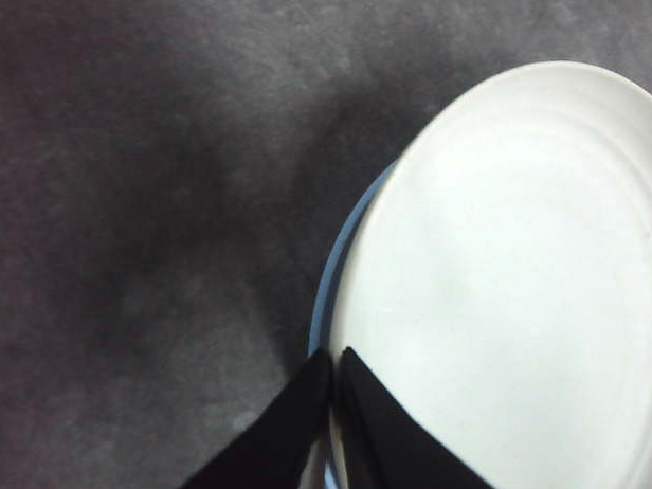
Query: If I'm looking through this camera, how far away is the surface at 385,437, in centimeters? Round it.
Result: About 8 cm
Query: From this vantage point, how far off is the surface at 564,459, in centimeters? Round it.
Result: About 18 cm
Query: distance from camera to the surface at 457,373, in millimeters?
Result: About 146 mm
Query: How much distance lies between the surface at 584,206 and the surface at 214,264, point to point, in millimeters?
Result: About 143 mm
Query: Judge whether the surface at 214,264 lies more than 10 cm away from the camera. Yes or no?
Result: Yes
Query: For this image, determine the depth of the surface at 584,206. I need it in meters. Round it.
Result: About 0.18 m
